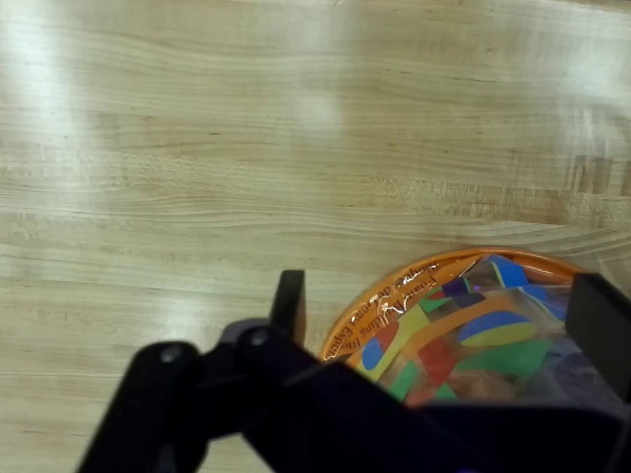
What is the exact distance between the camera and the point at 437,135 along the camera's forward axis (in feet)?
1.081

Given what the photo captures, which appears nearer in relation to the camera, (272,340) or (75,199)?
(272,340)

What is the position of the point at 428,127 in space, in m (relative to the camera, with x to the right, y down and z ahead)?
(0.078, -0.076, 0.328)

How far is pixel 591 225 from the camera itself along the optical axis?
0.341 m

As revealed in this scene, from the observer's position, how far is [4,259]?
380 millimetres

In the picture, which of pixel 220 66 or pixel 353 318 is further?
pixel 353 318

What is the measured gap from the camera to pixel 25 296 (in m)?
0.389

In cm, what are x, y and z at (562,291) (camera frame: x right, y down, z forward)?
(15.0, 3.3, 28.2)

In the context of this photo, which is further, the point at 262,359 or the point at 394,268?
the point at 394,268

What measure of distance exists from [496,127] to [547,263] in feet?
0.350

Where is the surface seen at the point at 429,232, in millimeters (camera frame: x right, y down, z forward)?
(84, -3, 351)

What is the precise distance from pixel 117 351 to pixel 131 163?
155mm

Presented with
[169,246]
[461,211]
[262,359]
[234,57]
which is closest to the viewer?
[262,359]

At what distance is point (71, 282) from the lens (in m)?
0.383

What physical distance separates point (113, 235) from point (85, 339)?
0.308ft

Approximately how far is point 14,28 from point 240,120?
0.154 meters

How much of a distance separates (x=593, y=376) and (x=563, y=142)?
0.674 ft

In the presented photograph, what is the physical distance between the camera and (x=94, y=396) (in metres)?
0.414

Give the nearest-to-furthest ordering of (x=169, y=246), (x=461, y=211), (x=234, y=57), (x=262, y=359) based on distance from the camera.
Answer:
1. (x=262, y=359)
2. (x=234, y=57)
3. (x=461, y=211)
4. (x=169, y=246)

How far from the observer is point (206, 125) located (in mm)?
338

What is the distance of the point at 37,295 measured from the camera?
388mm

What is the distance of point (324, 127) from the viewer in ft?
1.094

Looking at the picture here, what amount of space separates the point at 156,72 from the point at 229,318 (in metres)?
0.186
